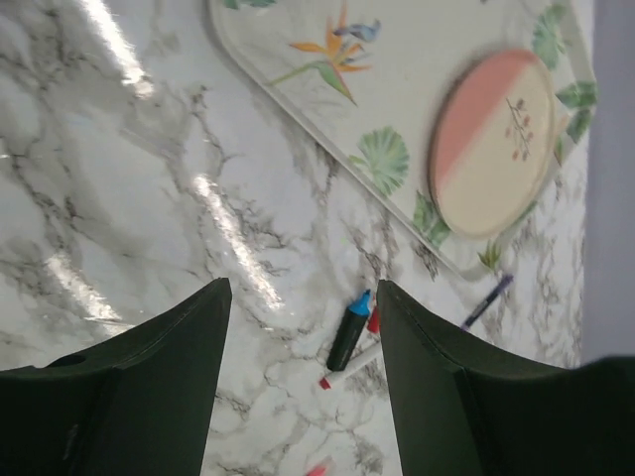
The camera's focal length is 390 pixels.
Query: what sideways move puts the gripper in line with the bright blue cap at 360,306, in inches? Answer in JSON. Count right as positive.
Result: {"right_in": 2}
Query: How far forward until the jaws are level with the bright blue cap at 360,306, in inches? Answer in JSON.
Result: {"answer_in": 5}
